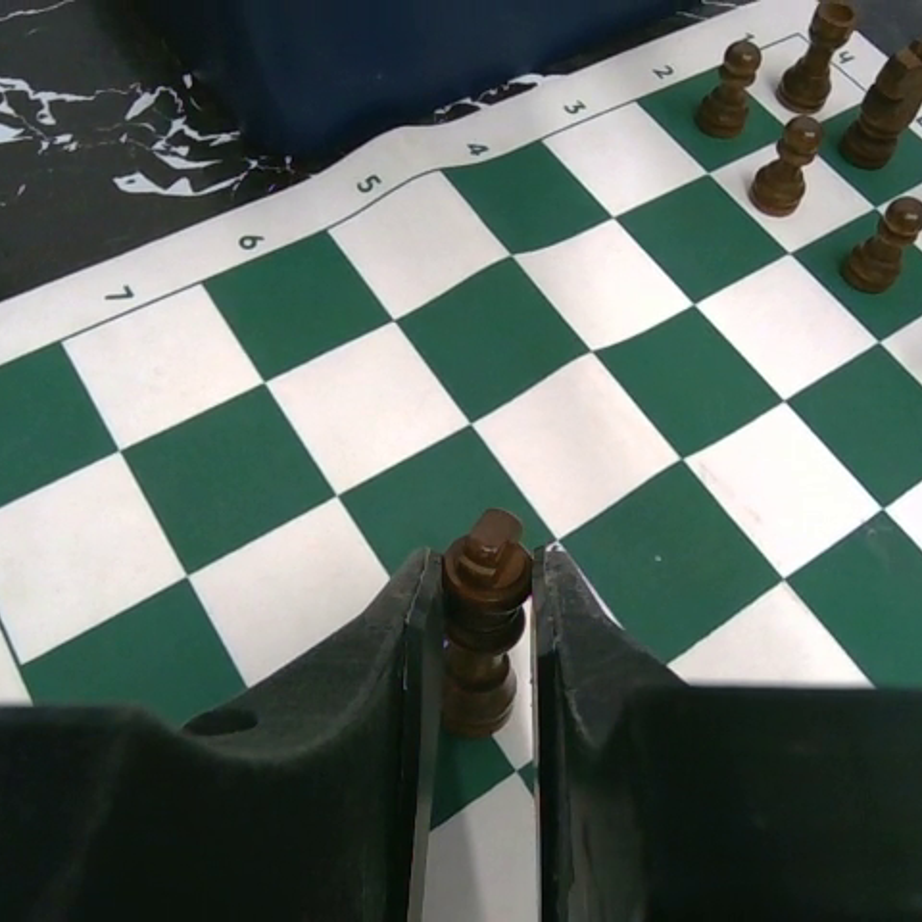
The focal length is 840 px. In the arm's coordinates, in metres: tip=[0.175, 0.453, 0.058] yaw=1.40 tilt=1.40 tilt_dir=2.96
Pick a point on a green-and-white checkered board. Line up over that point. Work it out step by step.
Green-and-white checkered board: at (509, 321)
Where the gripper would land: (487, 568)
Error right in the picture ≈ 0.006 m
Error up in the picture ≈ 0.085 m
Picture right, in the arm's axes = (cos(yaw), sin(yaw)) = (cos(1.40), sin(1.40)) = (0.170, 0.985)
Picture up, in the arm's axes = (-sin(yaw), cos(yaw)) = (-0.985, 0.170)
Move = error right * picture right + error up * picture up = 0.006 * (0.170, 0.985) + 0.085 * (-0.985, 0.170) = (-0.083, 0.020) m
Goal = tip + move = (0.175, 0.453) + (-0.083, 0.020) = (0.092, 0.473) m
Length of the move = sqrt((-0.083)^2 + 0.020^2) = 0.085 m
Lined up before moving (within 0.02 m)? 0.085 >= 0.02, so no
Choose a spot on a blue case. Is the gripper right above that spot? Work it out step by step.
Blue case: at (329, 72)
Where the gripper would land: (487, 568)
Error right in the picture ≈ -0.046 m
Error up in the picture ≈ 0.148 m
Picture right, in the arm's axes = (cos(yaw), sin(yaw)) = (cos(1.40), sin(1.40)) = (0.170, 0.985)
Picture up, in the arm's axes = (-sin(yaw), cos(yaw)) = (-0.985, 0.170)
Move = error right * picture right + error up * picture up = -0.046 * (0.170, 0.985) + 0.148 * (-0.985, 0.170) = (-0.154, -0.020) m
Goal = tip + move = (0.175, 0.453) + (-0.154, -0.020) = (0.021, 0.433) m
Length of the move = sqrt((-0.154)^2 + (-0.020)^2) = 0.155 m
Lined up (within 0.02 m)? 0.155 >= 0.02, so no
